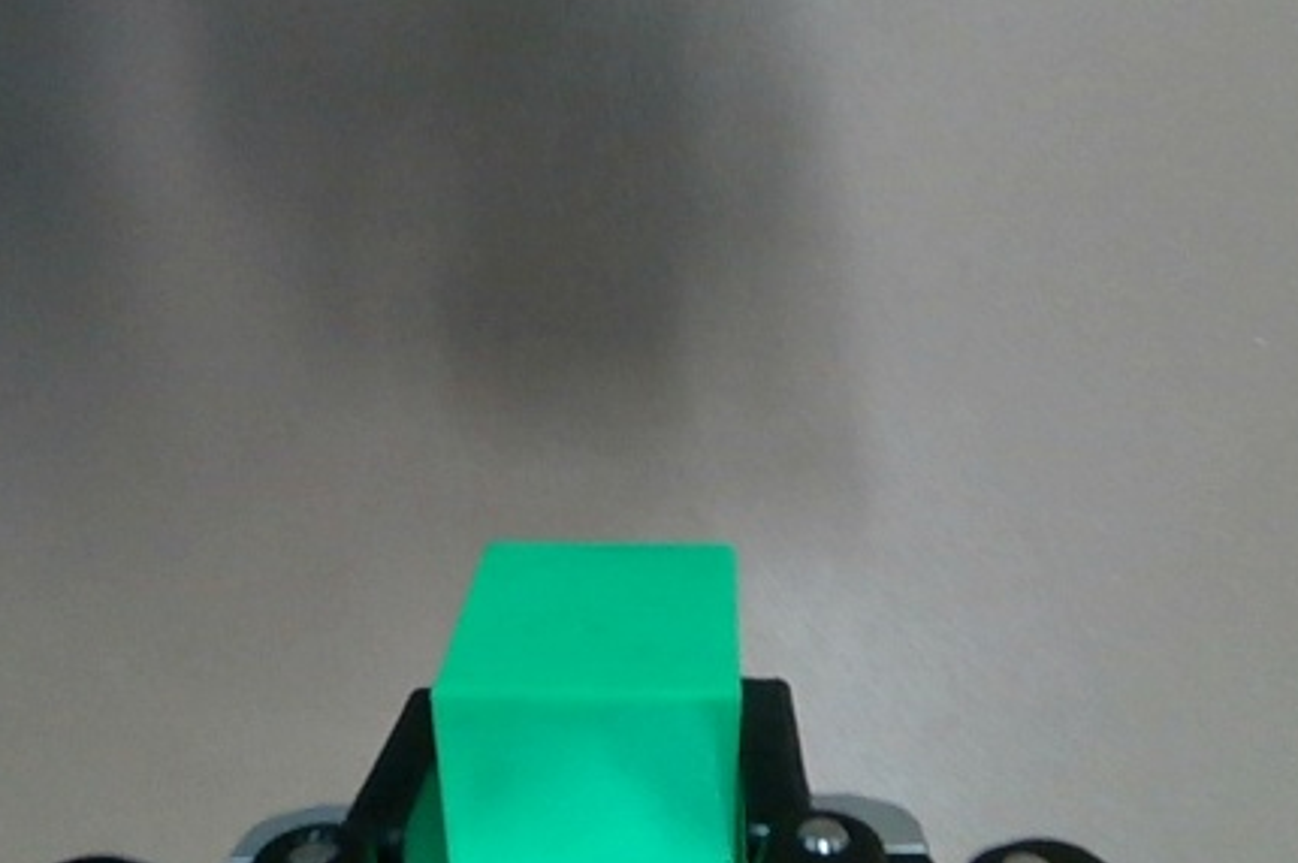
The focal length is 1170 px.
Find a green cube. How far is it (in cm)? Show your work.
Position in the image: (590, 683)
Edge pixels: (439, 737), (738, 737)
Span in pixels = 738 - 439 = 299 px
Physical span ≈ 3.3 cm
Distance = focal length * physical span / span in pixels = 1170 * 3.3 / 299 = 12.9 cm
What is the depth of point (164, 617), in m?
0.265
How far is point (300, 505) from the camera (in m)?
0.266
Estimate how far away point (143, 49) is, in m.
0.272
